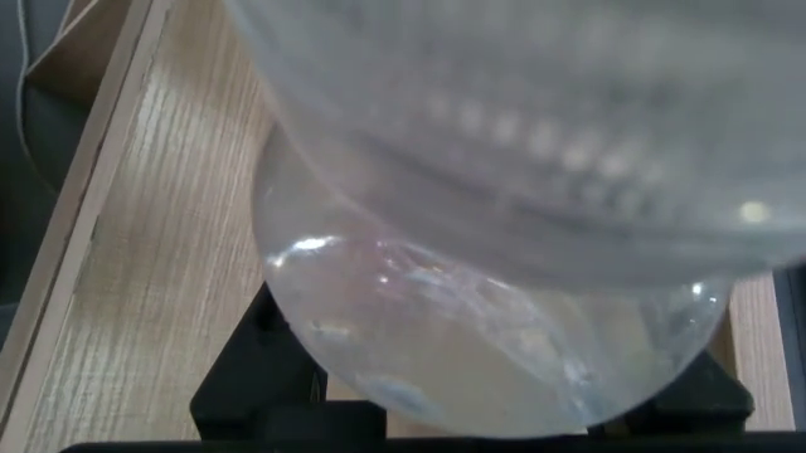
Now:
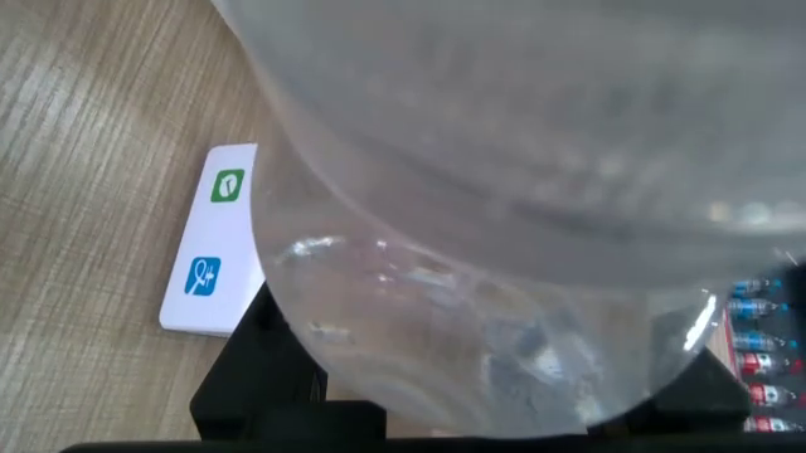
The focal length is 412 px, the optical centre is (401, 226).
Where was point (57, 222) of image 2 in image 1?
[218, 225]
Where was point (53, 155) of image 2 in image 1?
[211, 180]
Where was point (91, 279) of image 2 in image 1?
[240, 263]
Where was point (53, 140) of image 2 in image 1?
[210, 170]
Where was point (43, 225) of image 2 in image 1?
[211, 228]
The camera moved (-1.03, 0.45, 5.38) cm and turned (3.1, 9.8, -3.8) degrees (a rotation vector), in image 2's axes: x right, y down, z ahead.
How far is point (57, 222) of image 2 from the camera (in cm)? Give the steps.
Match in image 1: (218, 225)
Lens distortion: small
Without the rotation = (218, 225) rotated by (-3.1, -9.8, 3.8) degrees = (125, 233)
Parallax in x = 125 - 57 = 68 px
Pixels from centre = 125 - 401 = -276 px
Depth = (focal length × move right - pixels from centre × move ahead) / parallax = (412 × (-1.03) - (-276) × 5.38) / 68 = (-424.36 - (-1484.88)) / 68 = 1060.52 / 68 = 15.6 cm
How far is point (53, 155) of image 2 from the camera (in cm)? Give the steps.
Match in image 1: (211, 180)
Lens distortion: small
Without the rotation = (211, 180) rotated by (-3.1, -9.8, 3.8) degrees = (122, 183)
Parallax in x = 122 - 53 = 69 px
Pixels from centre = 122 - 401 = -279 px
Depth = (focal length × move right - pixels from centre × move ahead) / parallax = (412 × (-1.03) - (-279) × 5.38) / 69 = (-424.36 - (-1501.02)) / 69 = 1076.66 / 69 = 15.6 cm
